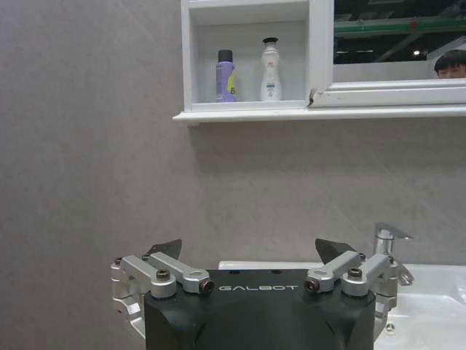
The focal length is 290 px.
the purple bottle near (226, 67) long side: 11.8 centimetres
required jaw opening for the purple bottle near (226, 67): 4.2 centimetres
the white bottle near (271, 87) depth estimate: 65.7 centimetres
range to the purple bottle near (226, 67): 65.2 centimetres
